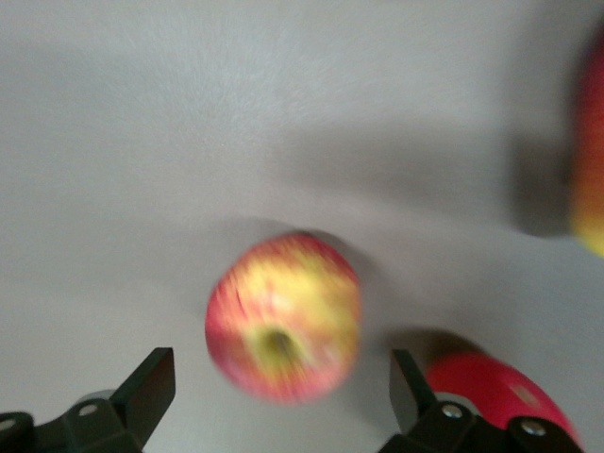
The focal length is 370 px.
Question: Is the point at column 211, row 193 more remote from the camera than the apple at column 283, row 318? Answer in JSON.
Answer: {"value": true}

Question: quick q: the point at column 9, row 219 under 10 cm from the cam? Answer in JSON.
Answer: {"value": false}

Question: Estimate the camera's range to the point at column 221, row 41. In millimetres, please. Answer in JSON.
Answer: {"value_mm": 178}

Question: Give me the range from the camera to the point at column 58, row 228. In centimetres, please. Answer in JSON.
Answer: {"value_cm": 22.1}

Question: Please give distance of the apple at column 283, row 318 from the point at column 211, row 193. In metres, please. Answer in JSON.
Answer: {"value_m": 0.090}

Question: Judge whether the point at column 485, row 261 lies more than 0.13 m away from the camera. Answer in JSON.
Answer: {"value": true}

